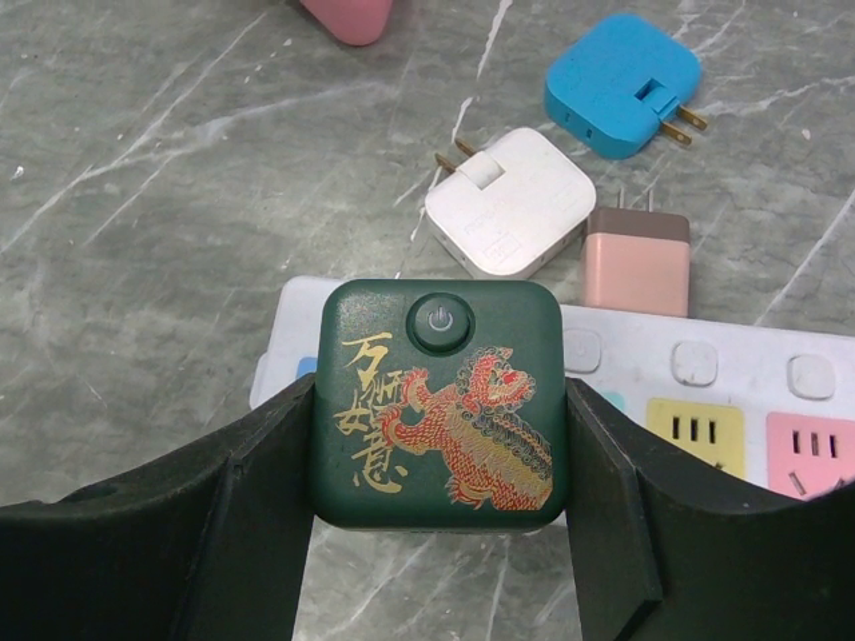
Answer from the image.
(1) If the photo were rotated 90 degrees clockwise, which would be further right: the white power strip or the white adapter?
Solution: the white adapter
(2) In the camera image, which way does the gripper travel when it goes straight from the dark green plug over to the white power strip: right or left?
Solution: right
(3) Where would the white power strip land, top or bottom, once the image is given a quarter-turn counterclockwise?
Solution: top
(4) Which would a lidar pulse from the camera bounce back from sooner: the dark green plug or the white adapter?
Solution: the dark green plug
